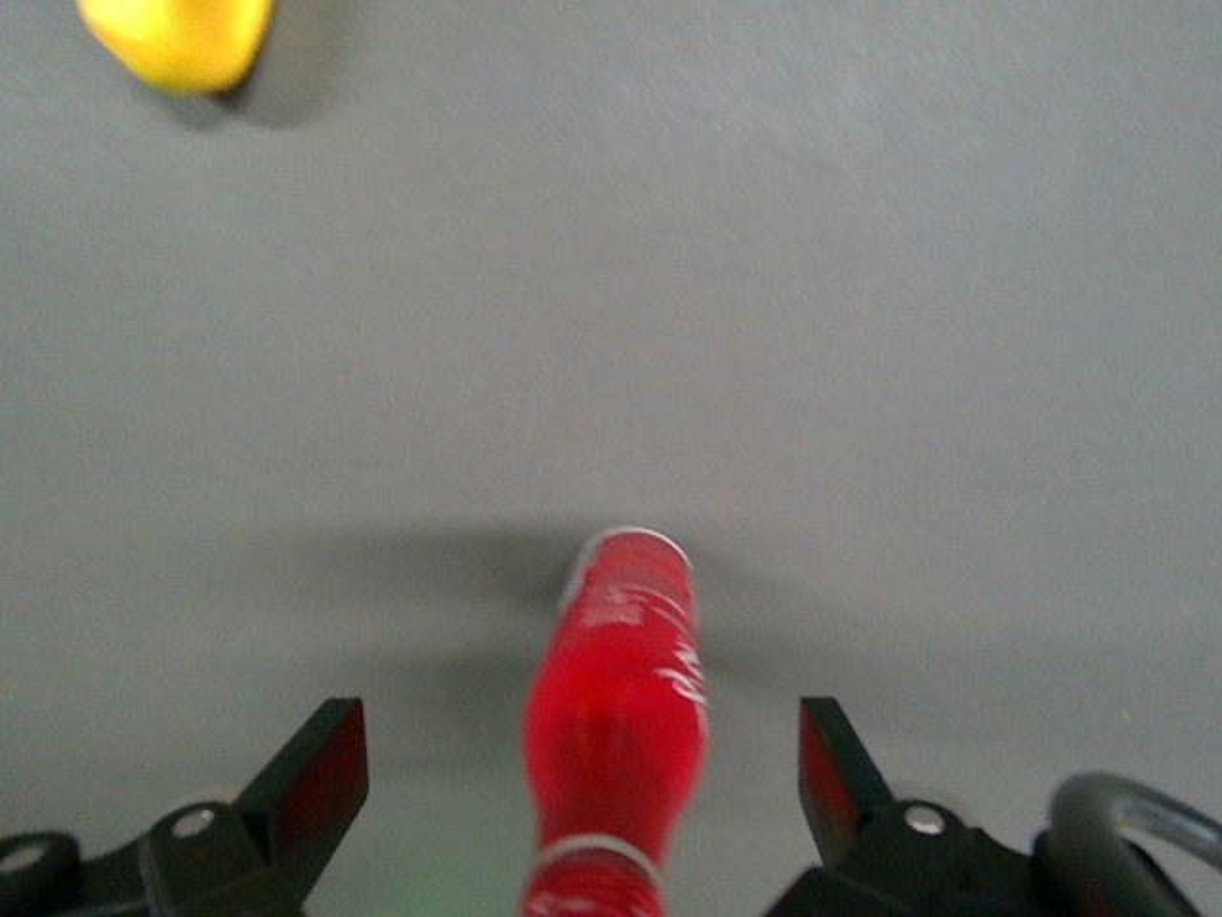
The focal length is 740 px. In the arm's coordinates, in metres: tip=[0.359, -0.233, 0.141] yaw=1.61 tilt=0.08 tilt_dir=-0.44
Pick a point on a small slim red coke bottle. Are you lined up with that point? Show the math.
Small slim red coke bottle: at (617, 726)
Where the gripper would land: (585, 651)
Offset right in the image ≈ 0.009 m
Offset up in the image ≈ -0.009 m
Image right, in the arm's axes = (cos(yaw), sin(yaw)) = (cos(1.61), sin(1.61)) = (-0.039, 0.999)
Image up, in the arm's axes = (-sin(yaw), cos(yaw)) = (-0.999, -0.039)
Move = offset right · image right + offset up · image up = 0.009 · (-0.039, 0.999) + (-0.009) · (-0.999, -0.039) = (0.009, 0.009) m
New position = tip + move = (0.359, -0.233) + (0.009, 0.009) = (0.368, -0.224) m
Distance to move = √(0.009² + 0.009²) = 0.013 m
Lined up (within 0.02 m)? 0.013 < 0.02, so yes
